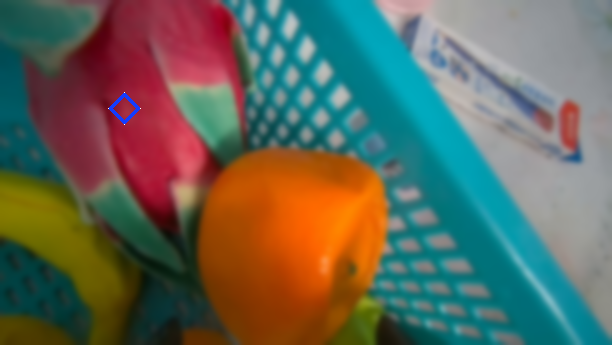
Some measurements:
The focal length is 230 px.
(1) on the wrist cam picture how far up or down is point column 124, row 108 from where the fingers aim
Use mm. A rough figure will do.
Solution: Up by 77 millimetres
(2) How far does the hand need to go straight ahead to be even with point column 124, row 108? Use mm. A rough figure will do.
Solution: About 14 millimetres
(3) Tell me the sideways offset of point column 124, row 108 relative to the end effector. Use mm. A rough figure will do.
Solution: Left by 46 millimetres
